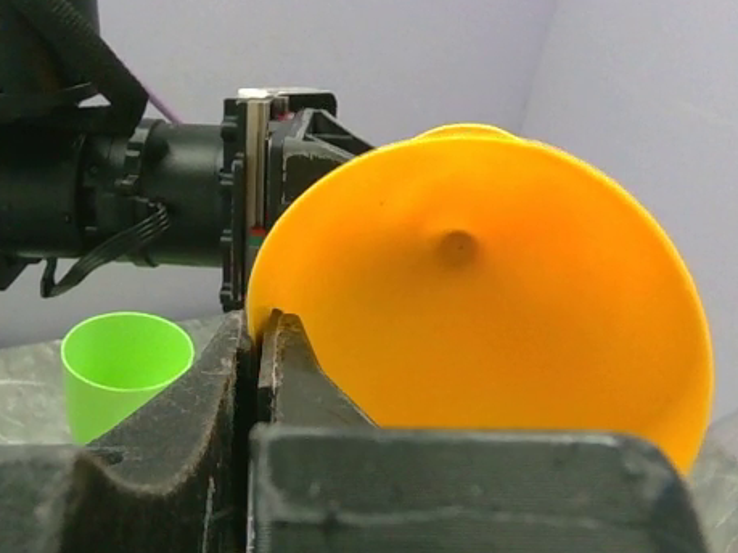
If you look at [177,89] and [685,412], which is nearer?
[685,412]

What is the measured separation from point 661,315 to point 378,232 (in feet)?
0.18

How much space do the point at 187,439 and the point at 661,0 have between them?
32.24 inches

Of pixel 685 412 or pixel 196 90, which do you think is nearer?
pixel 685 412

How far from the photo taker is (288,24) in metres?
0.68

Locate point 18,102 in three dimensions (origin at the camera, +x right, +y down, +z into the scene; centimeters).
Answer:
(-11.6, -5.8, 21.6)

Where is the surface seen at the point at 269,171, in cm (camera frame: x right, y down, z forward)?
(-3.3, -3.4, 22.3)

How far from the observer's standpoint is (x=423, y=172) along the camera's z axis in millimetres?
134

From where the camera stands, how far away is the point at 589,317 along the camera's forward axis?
148 millimetres

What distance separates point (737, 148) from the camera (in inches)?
28.34

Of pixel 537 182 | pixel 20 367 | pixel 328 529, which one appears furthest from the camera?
pixel 20 367

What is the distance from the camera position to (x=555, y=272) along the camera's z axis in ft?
0.48

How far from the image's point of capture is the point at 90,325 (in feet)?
1.47

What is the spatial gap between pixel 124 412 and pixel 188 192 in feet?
0.70

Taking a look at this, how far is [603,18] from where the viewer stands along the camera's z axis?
0.82 meters

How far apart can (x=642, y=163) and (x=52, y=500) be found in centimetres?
84.4

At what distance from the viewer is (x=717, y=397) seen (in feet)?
2.50

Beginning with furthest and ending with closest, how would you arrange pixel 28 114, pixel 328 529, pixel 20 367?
1. pixel 20 367
2. pixel 28 114
3. pixel 328 529

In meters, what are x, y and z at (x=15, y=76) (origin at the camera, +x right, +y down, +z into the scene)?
(-0.115, -0.065, 0.212)

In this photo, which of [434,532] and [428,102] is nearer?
[434,532]

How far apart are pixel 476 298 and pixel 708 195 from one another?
0.68m

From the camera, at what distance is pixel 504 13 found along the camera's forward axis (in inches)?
32.70

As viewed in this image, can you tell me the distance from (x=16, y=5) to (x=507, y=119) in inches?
30.90
